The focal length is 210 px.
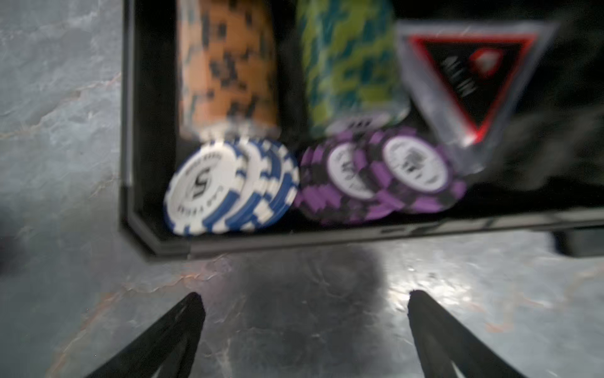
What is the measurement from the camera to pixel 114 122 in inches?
5.15

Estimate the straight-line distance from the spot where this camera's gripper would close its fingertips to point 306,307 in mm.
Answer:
25

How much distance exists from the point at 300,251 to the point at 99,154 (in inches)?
5.29

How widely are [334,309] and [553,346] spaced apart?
0.12 metres

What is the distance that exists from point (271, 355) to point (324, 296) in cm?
4.1

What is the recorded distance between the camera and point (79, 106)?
0.13m

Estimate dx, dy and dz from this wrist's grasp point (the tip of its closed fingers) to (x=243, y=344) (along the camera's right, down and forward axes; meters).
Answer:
(-0.034, 0.032, 0.021)

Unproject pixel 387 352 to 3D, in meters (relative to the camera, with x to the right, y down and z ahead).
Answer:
(0.044, 0.084, 0.113)

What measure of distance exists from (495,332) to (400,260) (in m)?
0.06

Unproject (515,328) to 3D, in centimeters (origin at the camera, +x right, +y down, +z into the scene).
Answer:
(11.2, 7.2, 11.2)

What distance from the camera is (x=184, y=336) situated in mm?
83

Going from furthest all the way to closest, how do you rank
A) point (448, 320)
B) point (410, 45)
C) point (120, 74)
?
point (120, 74) → point (410, 45) → point (448, 320)

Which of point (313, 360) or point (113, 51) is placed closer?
point (313, 360)

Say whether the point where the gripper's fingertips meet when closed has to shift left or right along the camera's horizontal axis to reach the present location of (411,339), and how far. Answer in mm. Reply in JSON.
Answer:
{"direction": "right", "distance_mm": 57}

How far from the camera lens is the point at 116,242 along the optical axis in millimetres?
124

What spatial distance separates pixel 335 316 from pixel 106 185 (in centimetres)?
15.2

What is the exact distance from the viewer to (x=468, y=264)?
0.12 metres

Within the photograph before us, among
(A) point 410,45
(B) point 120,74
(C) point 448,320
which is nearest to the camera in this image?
(C) point 448,320

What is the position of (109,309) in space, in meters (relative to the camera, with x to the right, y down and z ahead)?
(-0.111, 0.067, 0.120)

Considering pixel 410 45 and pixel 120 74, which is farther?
pixel 120 74

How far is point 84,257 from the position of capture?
12.3 centimetres

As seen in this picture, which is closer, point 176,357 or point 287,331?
point 176,357

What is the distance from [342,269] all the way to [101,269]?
0.458 ft

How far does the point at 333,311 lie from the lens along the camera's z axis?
0.379 feet

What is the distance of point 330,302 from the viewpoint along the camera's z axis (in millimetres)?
116

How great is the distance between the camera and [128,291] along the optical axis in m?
0.12

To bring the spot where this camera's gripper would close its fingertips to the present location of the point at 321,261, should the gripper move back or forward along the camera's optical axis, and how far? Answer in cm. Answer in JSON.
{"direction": "forward", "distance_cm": 2.3}
